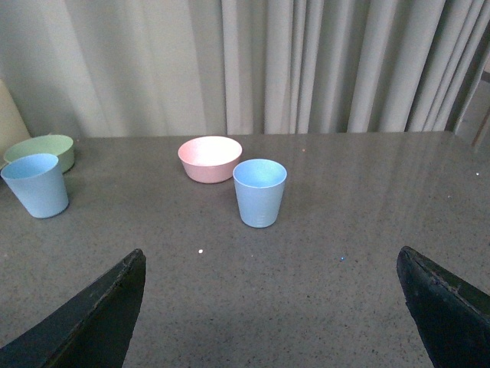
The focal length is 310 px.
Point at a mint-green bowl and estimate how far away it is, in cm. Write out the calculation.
Location: (57, 145)
Opposite edges: (14, 145), (73, 155)
Span in pixels = sqrt((73 - 14)^2 + (155 - 145)^2) = 60 px
Real span: about 12.4 cm
Distance = focal length * real span / span in pixels = 310 * 12.4 / 60 = 64.1 cm
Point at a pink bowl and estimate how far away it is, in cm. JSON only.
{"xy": [210, 157], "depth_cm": 62.0}
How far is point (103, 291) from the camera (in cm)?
7.6
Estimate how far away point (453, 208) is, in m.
0.491
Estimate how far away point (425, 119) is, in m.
0.712
